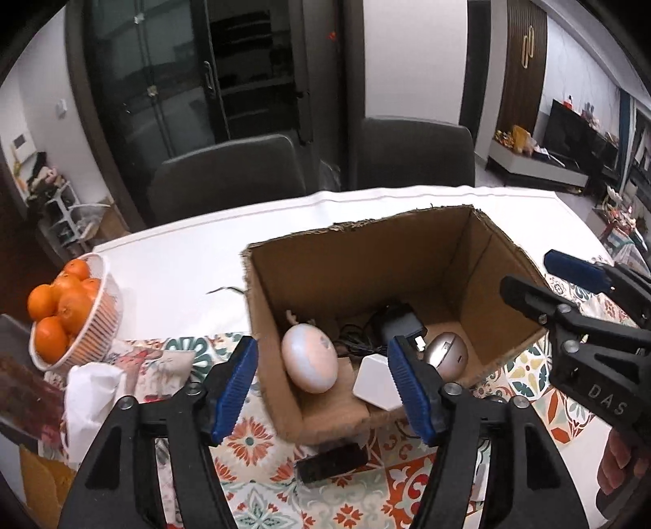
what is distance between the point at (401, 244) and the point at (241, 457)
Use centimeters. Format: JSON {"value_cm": 27.8}
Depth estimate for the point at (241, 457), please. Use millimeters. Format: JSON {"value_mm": 206}
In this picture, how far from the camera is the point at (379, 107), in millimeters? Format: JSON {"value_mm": 1025}
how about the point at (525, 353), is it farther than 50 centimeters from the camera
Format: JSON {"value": false}
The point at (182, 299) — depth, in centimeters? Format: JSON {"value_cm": 34.7}
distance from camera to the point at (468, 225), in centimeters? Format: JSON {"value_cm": 23.1}
